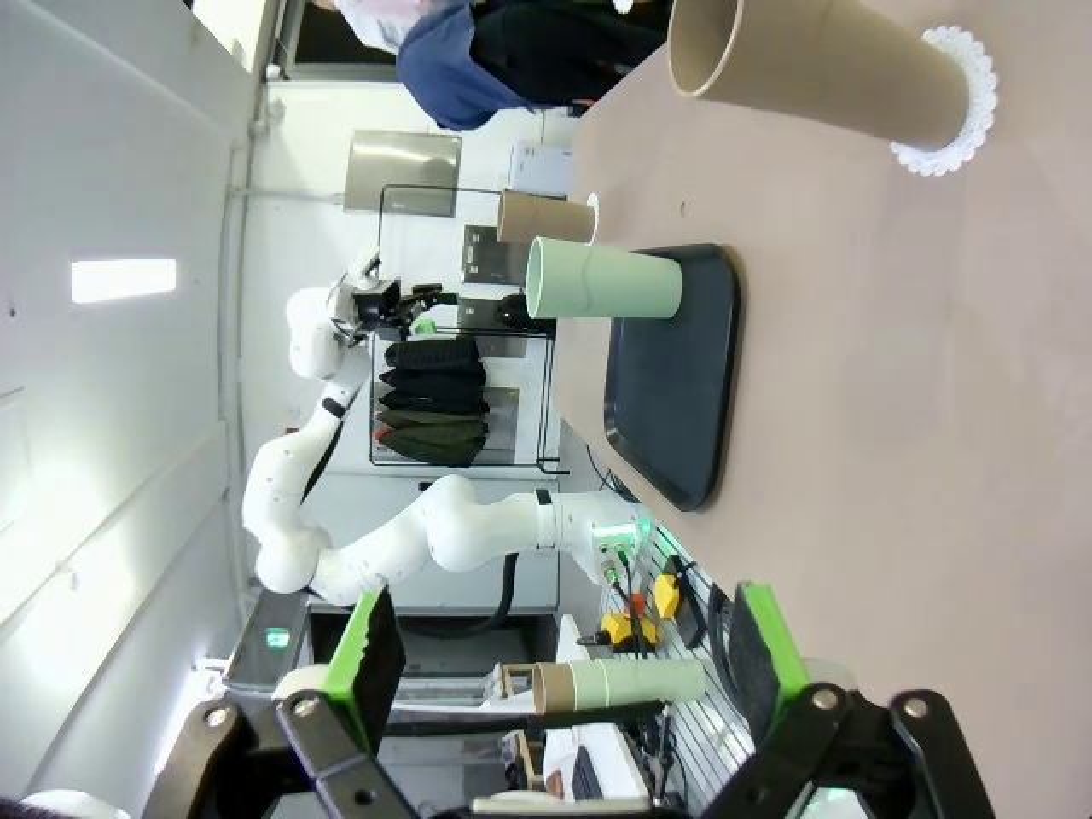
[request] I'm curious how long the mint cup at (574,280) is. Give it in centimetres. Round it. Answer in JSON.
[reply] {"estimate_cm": 17}
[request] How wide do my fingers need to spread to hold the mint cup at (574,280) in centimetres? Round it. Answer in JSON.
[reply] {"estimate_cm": 7}
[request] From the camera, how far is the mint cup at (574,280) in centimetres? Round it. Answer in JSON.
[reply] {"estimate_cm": 60}
